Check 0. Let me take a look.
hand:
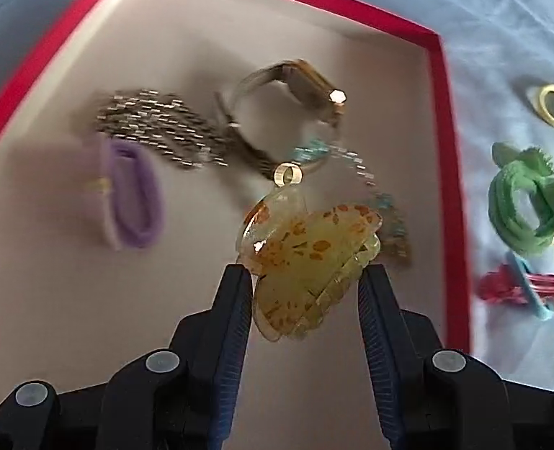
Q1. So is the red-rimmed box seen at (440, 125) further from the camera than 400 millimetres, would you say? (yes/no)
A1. no

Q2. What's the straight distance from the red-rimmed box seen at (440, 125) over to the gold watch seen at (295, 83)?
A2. 84 millimetres

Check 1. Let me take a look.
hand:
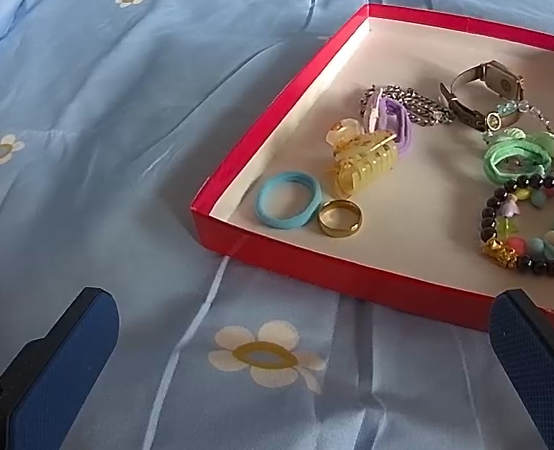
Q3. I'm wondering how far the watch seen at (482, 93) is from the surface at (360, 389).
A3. 240 millimetres

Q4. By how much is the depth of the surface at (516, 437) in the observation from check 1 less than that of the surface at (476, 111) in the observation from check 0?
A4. 130 millimetres

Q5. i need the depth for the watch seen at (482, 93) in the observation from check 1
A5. 297 millimetres

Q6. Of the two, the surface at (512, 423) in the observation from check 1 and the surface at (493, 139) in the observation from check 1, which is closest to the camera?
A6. the surface at (512, 423) in the observation from check 1

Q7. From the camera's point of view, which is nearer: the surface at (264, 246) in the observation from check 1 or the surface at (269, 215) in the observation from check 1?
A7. the surface at (264, 246) in the observation from check 1

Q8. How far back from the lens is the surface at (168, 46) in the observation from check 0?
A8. 232 millimetres

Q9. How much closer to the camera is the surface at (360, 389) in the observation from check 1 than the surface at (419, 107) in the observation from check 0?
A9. 82 millimetres

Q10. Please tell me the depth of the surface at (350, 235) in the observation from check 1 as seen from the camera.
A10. 223 millimetres

